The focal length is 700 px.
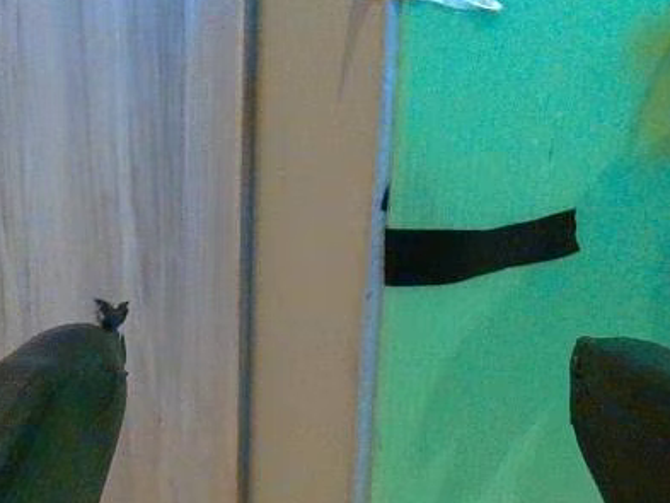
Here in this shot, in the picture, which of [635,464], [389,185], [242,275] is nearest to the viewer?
[635,464]

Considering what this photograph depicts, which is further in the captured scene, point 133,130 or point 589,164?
point 133,130

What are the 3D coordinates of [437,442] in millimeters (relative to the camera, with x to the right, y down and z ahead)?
(36, 67, 242)

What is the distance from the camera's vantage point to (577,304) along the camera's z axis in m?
0.242

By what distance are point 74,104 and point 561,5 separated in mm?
230

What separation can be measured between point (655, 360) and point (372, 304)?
5.49 inches

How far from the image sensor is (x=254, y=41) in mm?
354

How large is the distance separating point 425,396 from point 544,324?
4.8cm

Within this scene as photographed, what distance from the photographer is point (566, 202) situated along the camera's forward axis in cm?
22.9

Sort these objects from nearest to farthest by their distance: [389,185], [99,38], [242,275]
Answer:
1. [389,185]
2. [99,38]
3. [242,275]

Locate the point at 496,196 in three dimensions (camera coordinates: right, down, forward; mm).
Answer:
(50, -17, 221)

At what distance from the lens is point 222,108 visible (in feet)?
1.188

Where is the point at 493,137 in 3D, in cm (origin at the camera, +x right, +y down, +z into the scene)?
(4.8, -3.4, 21.5)

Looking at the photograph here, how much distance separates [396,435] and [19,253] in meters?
0.222

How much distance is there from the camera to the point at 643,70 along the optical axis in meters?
0.223

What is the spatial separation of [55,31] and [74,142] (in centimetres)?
5.2

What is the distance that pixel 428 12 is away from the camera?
0.198 m

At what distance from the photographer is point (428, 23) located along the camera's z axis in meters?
0.199

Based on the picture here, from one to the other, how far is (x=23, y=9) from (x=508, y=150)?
23.4 cm

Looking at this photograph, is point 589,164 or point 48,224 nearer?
point 589,164

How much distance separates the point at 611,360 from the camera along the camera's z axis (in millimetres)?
93

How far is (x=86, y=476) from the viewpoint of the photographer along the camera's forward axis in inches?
3.09
